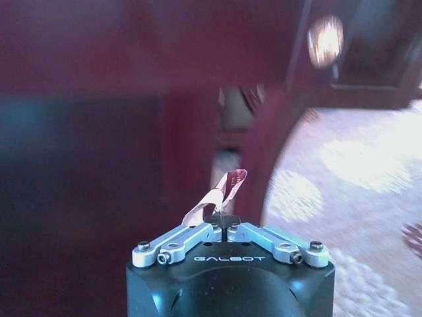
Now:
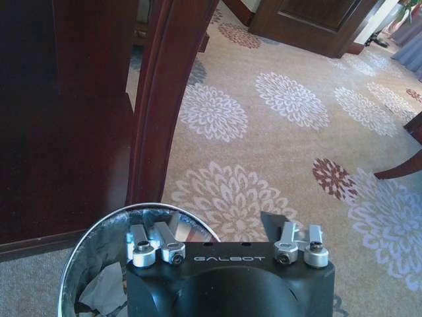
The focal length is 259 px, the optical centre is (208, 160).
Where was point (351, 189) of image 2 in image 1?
out of view
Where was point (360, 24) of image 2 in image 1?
[420, 71]
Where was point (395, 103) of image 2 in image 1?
out of view
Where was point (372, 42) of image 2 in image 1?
out of view
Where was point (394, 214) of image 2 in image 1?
out of view
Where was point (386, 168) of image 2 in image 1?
out of view
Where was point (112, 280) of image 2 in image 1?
out of view
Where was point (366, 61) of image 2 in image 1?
out of view
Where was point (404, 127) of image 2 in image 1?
out of view
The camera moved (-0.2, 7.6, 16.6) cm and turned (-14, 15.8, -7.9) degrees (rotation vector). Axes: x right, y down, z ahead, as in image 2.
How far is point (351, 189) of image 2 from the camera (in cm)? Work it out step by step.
Match in image 1: out of view, so can't triangulate
Depth by eye ≈ 103.6 cm
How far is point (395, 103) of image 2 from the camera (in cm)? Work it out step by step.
Match in image 1: out of view, so can't triangulate
Depth by eye ≈ 188.8 cm
